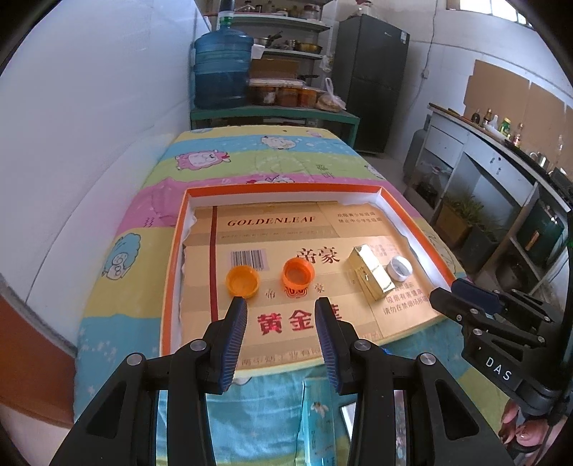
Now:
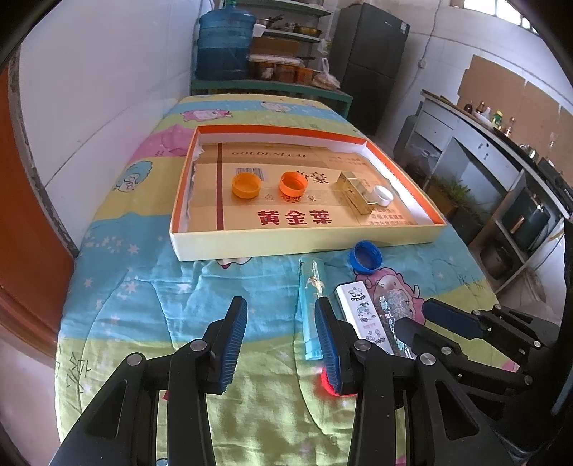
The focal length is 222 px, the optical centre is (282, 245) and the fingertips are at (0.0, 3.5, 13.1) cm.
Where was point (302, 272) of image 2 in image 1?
[306, 397]
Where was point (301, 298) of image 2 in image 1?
[304, 424]
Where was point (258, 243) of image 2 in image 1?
[258, 361]
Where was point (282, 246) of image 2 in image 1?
[284, 362]
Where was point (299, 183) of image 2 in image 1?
[304, 273]
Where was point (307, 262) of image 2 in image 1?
[312, 386]
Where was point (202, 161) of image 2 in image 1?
[193, 242]
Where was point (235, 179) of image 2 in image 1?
[230, 274]
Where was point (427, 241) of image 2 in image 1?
[445, 318]
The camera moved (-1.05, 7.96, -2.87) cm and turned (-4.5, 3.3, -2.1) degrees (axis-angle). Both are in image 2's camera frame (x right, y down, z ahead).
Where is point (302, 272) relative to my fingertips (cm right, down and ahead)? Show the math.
Match in image 1: (306, 397)
Lens distortion: too large to triangulate
Depth ≈ 17.0 cm
Right of the camera = (x − centre x) × depth / focal length = (302 − 282) × 17.0 / 222 = 1.5 cm
Down from the camera = (y − centre y) × depth / focal length = (272 − 245) × 17.0 / 222 = 2.1 cm
Offset = (right, down, depth) − fingertips = (1.5, 2.1, 17.0) − (0.0, 3.5, 13.1) = (1.5, -1.4, 3.9) cm
Is that point where the fingertips would close? no
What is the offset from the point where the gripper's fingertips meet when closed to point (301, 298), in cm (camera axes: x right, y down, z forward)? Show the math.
Match in image 1: (304, 424)
Lens distortion: too large to triangulate
Depth ≈ 16.0 cm
Right of the camera = (x − centre x) × depth / focal length = (301 − 282) × 16.0 / 222 = 1.4 cm
Down from the camera = (y − centre y) × depth / focal length = (298 − 245) × 16.0 / 222 = 3.8 cm
Offset = (right, down, depth) − fingertips = (1.4, 3.8, 16.0) − (0.0, 3.5, 13.1) = (1.4, 0.3, 2.9) cm
Is that point where the fingertips would close? no
